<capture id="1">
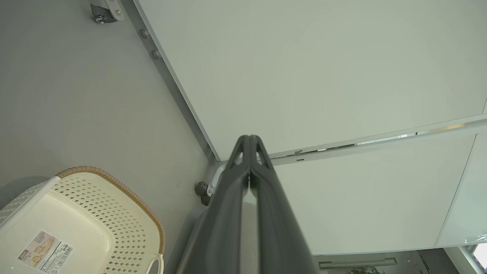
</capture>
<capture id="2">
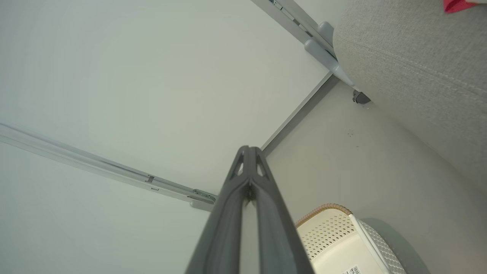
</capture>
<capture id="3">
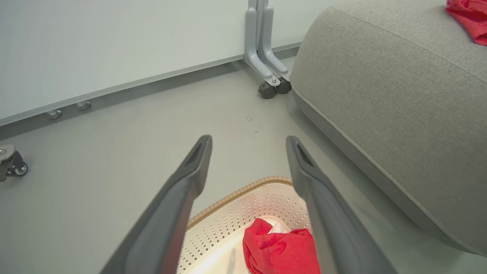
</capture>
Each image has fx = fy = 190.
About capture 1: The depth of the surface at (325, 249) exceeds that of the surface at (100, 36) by 77.6 centimeters.
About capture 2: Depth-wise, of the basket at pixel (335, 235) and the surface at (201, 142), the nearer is the basket at pixel (335, 235).
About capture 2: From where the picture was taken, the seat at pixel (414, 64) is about 21.0 centimeters away.
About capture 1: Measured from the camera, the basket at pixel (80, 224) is 40.2 centimeters away.
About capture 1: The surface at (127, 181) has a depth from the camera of 55.5 centimeters.
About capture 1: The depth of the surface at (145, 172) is 62.2 centimeters.
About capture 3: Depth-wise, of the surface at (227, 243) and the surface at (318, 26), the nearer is the surface at (227, 243).
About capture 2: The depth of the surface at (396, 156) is 47.9 centimeters.
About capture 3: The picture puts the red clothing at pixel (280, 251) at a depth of 29.2 centimeters.
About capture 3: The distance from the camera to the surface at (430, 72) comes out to 27.4 centimeters.
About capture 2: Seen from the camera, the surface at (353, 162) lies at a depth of 57.6 centimeters.
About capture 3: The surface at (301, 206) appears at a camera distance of 32.8 centimeters.
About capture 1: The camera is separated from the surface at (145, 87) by 69.5 centimeters.
